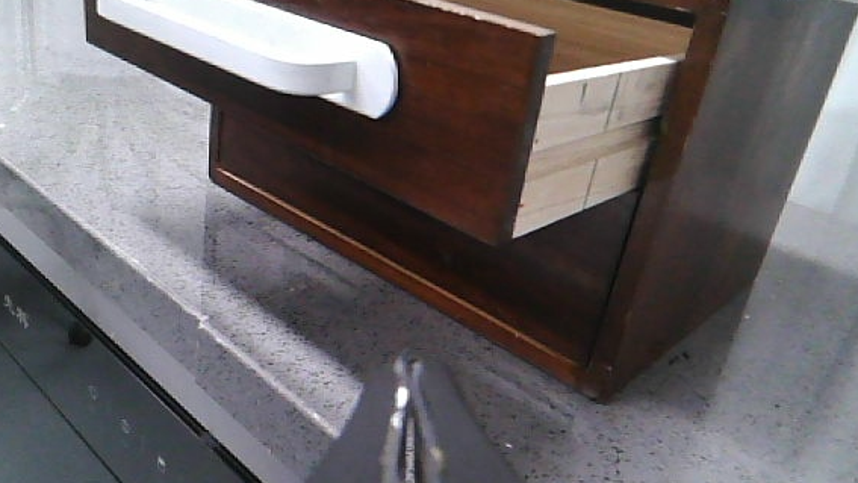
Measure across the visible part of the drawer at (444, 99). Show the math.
Real span ≈ 27.3 cm
Opposite edges: (99, 15), (648, 149)
Span in the image = √((648 − 99)² + (149 − 15)²) = 565 px
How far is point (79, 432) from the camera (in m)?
0.571
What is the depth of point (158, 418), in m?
0.463
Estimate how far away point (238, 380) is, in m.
0.386
